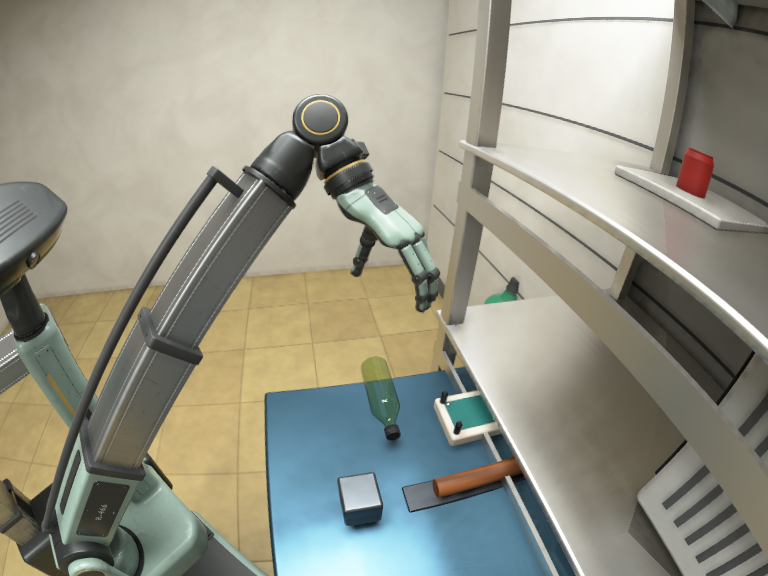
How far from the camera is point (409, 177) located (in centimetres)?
279.3

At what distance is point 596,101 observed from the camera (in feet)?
3.51

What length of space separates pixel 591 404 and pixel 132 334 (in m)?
0.86

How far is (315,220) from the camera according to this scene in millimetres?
2809

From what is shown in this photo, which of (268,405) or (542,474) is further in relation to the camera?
(268,405)

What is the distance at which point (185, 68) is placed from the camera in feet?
6.29

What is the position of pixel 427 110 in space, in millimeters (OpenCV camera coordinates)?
(332, -1355, 2517)

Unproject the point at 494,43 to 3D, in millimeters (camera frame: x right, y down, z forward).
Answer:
(209, -462, 552)

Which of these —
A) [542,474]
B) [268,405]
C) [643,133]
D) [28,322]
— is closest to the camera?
[28,322]

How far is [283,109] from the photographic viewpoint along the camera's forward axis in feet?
7.48

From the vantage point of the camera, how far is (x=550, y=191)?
1.513ft

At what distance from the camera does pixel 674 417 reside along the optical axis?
27.7 cm

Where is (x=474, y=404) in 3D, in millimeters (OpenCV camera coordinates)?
(212, 273, 797)

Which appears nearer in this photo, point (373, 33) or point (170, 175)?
point (373, 33)

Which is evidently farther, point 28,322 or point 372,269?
point 372,269

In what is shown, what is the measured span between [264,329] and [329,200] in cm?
111.0

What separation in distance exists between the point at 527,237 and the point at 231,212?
1.417 feet

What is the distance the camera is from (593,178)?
1.799 feet

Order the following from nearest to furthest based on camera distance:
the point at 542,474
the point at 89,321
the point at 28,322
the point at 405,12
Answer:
the point at 28,322 → the point at 542,474 → the point at 405,12 → the point at 89,321

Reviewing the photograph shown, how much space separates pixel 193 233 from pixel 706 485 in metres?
3.12

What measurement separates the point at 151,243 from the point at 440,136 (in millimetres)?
2467

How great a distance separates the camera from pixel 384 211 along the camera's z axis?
42.2cm

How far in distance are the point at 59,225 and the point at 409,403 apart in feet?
2.60
